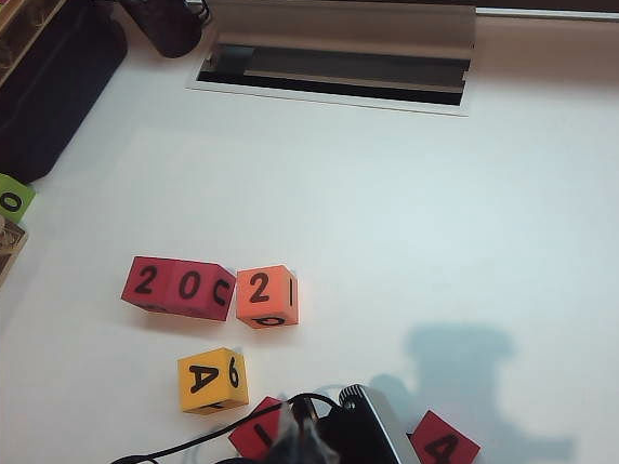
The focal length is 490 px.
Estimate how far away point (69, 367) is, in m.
0.570
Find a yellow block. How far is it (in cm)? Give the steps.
Pixel: (212, 375)
Edge pixels: (180, 385), (246, 377)
Apparent size = sqrt((246 - 180)^2 + (385 - 377)^2) = 66 px
Real size ≈ 6.4 cm
Distance from the camera = focal length * real size / apparent size = 490 * 6.4 / 66 = 47.5 cm
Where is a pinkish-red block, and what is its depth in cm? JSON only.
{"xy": [445, 451], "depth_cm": 40.9}
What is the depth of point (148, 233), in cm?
62.0
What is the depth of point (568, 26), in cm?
60.7
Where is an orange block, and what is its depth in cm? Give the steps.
Pixel: (267, 289)
Edge pixels: (237, 298), (297, 295)
Apparent size = sqrt((297 - 237)^2 + (298 - 295)^2) = 60 px
Real size ≈ 6.3 cm
Distance from the camera = focal length * real size / apparent size = 490 * 6.3 / 60 = 51.5 cm
